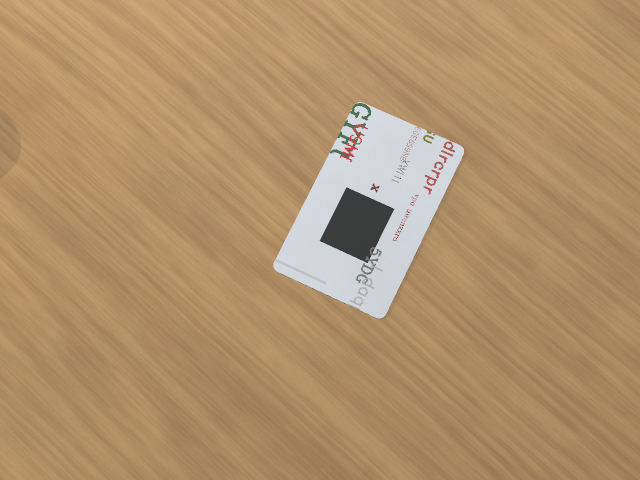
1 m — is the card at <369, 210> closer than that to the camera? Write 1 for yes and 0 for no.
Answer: 1
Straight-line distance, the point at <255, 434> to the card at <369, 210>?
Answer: A string stretched from the point at <255, 434> to the card at <369, 210> would measure 0.109 m.
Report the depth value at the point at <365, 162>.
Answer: The point at <365, 162> sits 0.590 m from the camera.
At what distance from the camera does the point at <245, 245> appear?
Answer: In this image, the depth of the point at <245, 245> is roughly 0.585 m.
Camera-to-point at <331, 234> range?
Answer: From where the picture was taken, the point at <331, 234> is about 0.583 m away.
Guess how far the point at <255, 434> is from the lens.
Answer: Looking through the camera, the point at <255, 434> is about 0.564 m away.
